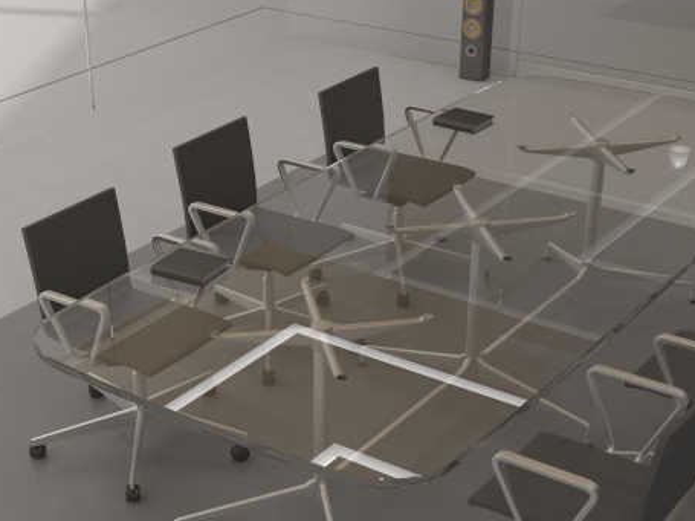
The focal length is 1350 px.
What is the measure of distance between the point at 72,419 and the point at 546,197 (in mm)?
1808

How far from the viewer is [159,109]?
307 inches

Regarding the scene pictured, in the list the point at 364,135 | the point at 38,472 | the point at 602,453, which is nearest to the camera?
the point at 602,453

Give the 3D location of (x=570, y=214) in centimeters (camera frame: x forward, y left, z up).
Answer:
(454, -73, 15)

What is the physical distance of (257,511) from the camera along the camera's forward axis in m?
4.21

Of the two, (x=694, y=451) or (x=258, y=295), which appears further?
(x=258, y=295)

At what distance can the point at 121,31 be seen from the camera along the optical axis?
781cm

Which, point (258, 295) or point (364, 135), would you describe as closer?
point (258, 295)

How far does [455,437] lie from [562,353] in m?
0.53

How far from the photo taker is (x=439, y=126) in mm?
5319

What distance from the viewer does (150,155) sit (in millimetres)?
7115

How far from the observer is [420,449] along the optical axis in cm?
323

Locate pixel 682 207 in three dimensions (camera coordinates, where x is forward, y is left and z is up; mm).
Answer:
(4604, -1103, 173)

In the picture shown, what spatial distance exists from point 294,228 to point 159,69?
4.00 m

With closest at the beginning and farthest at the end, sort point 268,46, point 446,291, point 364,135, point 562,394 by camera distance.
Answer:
point 446,291
point 562,394
point 364,135
point 268,46

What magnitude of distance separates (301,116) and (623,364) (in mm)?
3103

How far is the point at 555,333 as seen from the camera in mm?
3778

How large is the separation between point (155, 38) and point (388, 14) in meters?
1.52

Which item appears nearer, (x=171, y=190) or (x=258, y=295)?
(x=258, y=295)

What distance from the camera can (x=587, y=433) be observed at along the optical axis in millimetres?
4559

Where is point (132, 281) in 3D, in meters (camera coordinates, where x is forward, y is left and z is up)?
(4.06, 0.65, -0.06)

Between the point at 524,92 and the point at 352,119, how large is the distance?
72 centimetres

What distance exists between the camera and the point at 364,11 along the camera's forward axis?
28.7 feet
